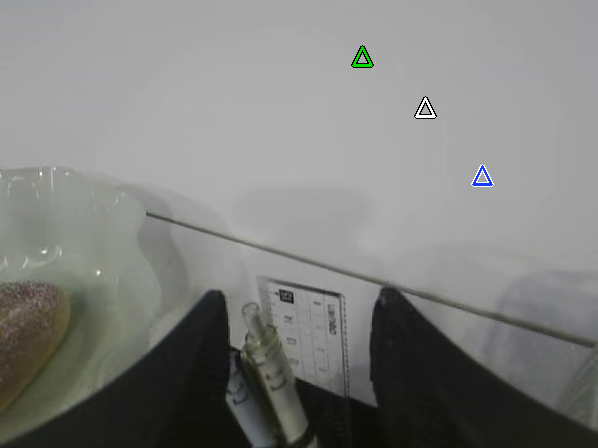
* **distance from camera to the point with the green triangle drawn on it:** 44.1 cm
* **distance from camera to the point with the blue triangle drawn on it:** 34.4 cm
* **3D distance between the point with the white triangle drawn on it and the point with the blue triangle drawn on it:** 8.3 cm
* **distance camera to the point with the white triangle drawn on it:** 39.2 cm
